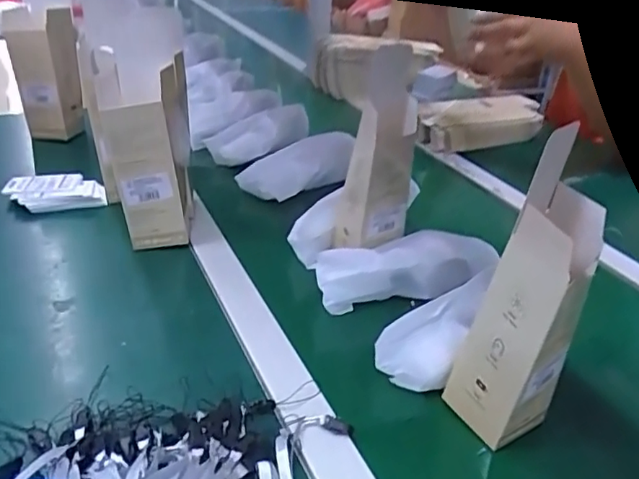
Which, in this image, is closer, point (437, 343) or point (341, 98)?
point (437, 343)

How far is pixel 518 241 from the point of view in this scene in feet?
1.312

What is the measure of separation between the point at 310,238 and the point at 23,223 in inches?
14.81

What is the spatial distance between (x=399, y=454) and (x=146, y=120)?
44.6 centimetres

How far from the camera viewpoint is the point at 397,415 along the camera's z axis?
50.2 cm

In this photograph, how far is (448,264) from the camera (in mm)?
618

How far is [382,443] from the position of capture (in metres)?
0.518

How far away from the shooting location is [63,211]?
74.5 cm

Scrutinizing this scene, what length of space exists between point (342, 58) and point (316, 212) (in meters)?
0.799

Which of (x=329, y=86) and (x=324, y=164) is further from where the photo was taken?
(x=329, y=86)

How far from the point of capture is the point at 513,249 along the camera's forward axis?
40.6cm

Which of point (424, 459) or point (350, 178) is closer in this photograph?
point (424, 459)

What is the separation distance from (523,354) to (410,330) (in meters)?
0.127

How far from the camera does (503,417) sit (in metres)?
0.431

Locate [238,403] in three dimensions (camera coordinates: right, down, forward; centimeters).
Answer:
(-6.5, 13.1, 45.8)

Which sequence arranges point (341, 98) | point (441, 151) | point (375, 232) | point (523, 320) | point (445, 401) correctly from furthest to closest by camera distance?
point (341, 98), point (441, 151), point (375, 232), point (445, 401), point (523, 320)

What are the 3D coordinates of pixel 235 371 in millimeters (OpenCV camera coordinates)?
(-71, 111, 482)

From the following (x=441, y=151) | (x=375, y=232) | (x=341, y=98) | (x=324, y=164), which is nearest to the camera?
(x=375, y=232)

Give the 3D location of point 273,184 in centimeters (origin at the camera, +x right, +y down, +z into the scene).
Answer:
(-6.5, -7.8, 80.8)

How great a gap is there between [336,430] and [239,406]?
0.259 feet

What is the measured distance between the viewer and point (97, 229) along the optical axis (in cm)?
73.7

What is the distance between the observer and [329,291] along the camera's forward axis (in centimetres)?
58.5

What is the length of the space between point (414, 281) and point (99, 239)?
1.281 ft
